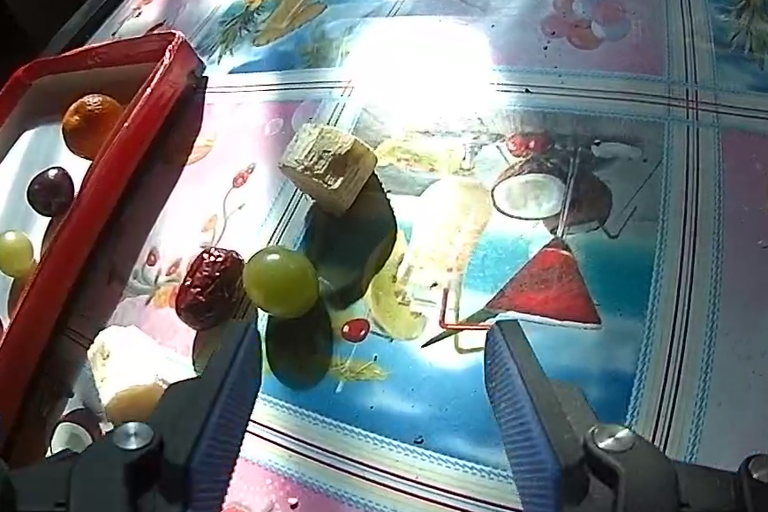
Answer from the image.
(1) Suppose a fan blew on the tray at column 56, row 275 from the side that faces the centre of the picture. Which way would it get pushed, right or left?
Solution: Left
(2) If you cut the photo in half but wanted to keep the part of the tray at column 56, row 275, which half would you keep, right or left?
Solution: Left
